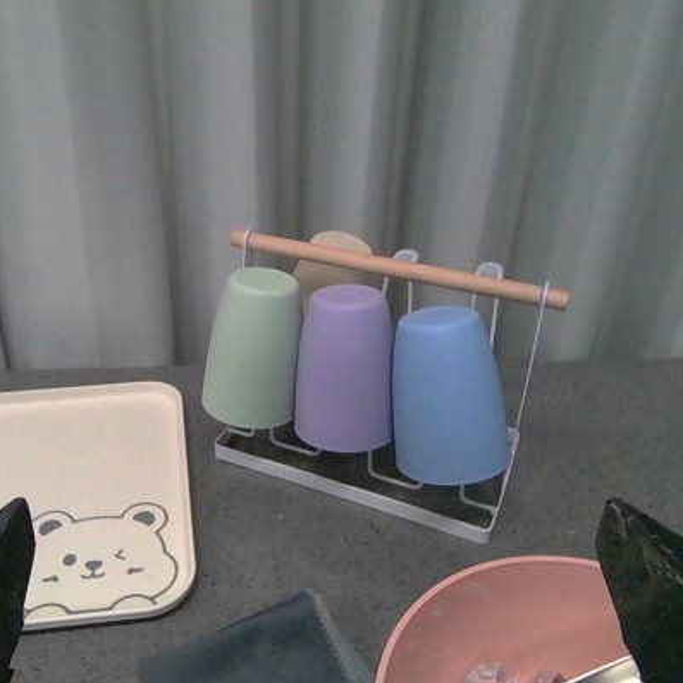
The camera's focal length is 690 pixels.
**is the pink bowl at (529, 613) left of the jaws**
no

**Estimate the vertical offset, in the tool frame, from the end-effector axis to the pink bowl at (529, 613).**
The gripper should go 230mm down.

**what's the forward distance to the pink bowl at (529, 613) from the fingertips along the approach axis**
Looks like 174mm.

